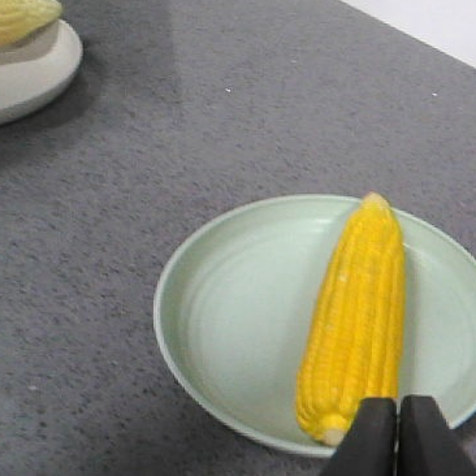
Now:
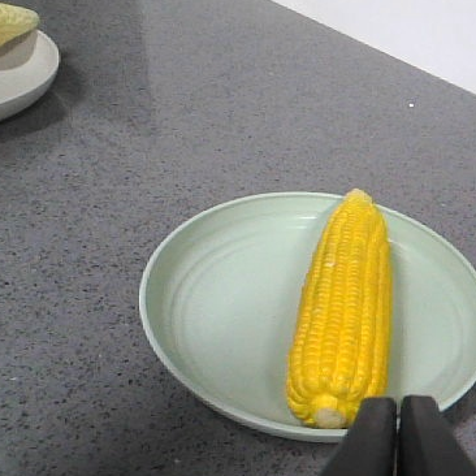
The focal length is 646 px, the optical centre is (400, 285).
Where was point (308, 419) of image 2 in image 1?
[317, 435]
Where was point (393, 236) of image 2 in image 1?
[409, 241]
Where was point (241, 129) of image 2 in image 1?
[260, 122]
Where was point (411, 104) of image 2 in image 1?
[435, 93]
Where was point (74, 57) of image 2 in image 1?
[97, 46]
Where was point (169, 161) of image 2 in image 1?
[188, 158]
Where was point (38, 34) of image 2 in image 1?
[60, 24]
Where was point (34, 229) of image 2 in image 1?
[55, 231]
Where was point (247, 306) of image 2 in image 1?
[261, 313]
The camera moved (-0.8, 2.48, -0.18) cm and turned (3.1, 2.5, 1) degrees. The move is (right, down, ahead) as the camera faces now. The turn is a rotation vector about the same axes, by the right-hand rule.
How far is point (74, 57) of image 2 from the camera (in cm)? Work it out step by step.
In image 1: (97, 46)
Lens distortion: small
With the camera's turn undone = (97, 46) rotated by (-3.1, -2.5, -1) degrees = (64, 86)
Parallax in y = 86 - 57 = 29 px
Pixels from centre = 86 - 285 = -199 px
Depth = (focal length * move down - pixels from centre * move ahead) / parallax = (646 * 2.48 - (-199) * (-0.18)) / 29 = (1602.08 - 35.82) / 29 = 1566.26 / 29 = 54.0 cm
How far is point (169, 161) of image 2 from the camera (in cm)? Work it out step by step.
In image 1: (188, 158)
Lens distortion: small
With the camera's turn undone = (188, 158) rotated by (-3.1, -2.5, -1) degrees = (156, 196)
Parallax in y = 196 - 161 = 35 px
Pixels from centre = 196 - 285 = -89 px
Depth = (focal length * move down - pixels from centre * move ahead) / parallax = (646 * 2.48 - (-89) * (-0.18)) / 35 = (1602.08 - 16.02) / 35 = 1586.06 / 35 = 45.3 cm
